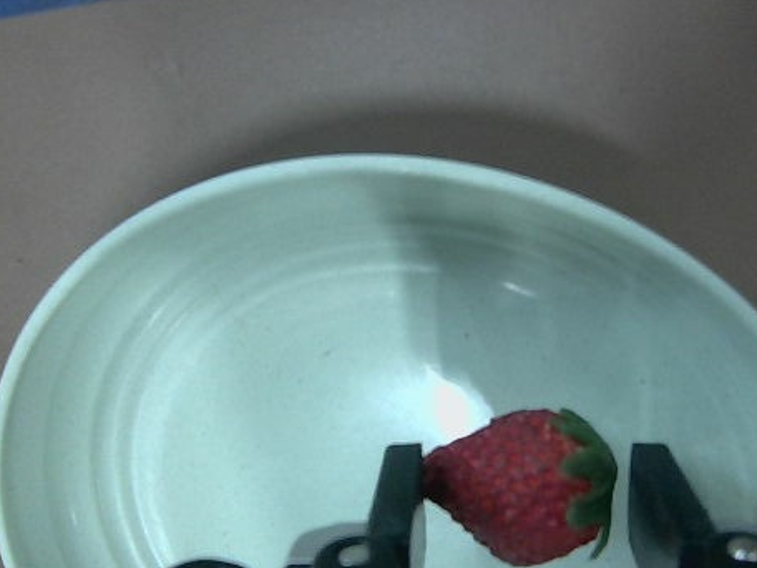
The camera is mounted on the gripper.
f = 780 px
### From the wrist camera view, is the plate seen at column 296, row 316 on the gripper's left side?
yes

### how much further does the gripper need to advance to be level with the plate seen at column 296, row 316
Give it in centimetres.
2.0

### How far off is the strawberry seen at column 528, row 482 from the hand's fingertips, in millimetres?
12

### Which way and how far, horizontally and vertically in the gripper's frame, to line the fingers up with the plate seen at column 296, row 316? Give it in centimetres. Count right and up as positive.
-5.1, 3.2

